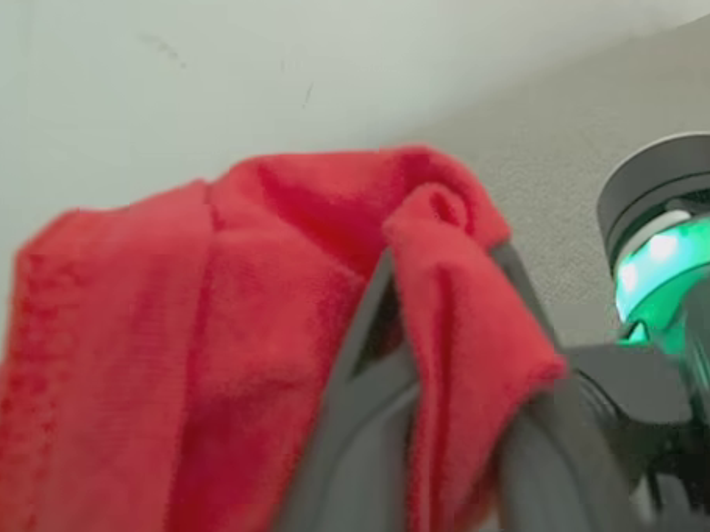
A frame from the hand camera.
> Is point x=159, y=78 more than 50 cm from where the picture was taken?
yes
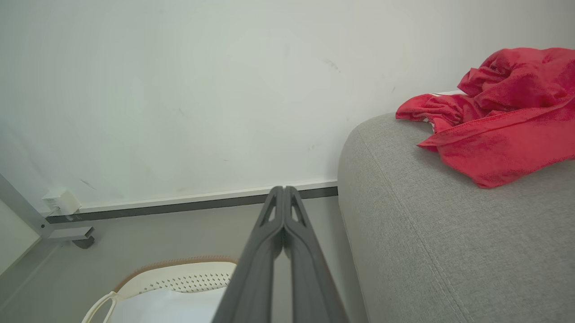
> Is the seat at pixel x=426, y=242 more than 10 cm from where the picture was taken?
yes
